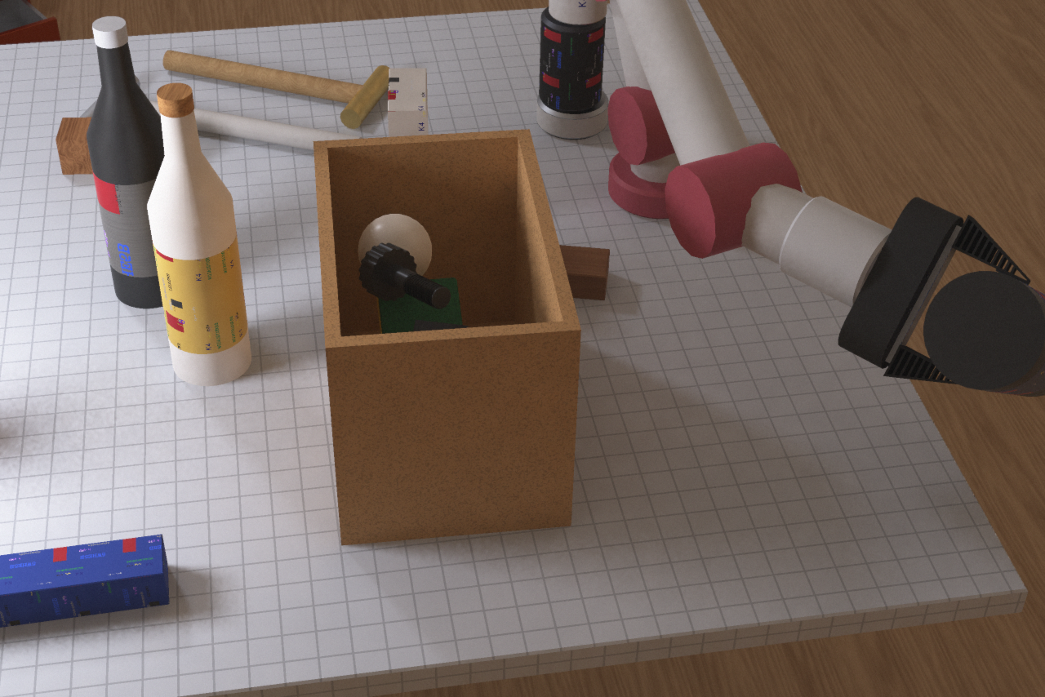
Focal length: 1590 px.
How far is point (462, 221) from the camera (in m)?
1.52
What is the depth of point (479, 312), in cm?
159.1
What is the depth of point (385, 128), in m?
1.89
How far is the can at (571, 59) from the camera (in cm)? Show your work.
Actual span ≈ 7.2 cm
Endpoints: (540, 58), (603, 61)
Span in pixels = √((603 - 540)² + (61 - 58)²) = 63 px
Distance = focal length · actual span / span in pixels = 1590 · 7.2 / 63 = 181.7 cm
